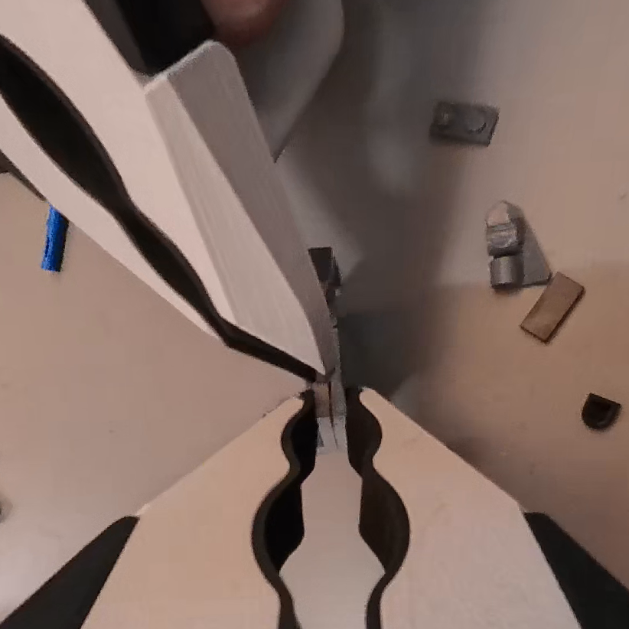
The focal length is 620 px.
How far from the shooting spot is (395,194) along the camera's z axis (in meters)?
0.184

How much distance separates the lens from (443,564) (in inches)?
3.11

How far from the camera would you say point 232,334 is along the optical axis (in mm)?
129

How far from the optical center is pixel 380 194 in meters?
0.186

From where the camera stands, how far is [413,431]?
11.2cm

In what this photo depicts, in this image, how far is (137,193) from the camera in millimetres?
113

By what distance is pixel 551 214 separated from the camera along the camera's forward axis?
16.6cm

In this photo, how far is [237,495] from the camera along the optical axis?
3.74 inches

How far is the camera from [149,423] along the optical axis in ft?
0.682
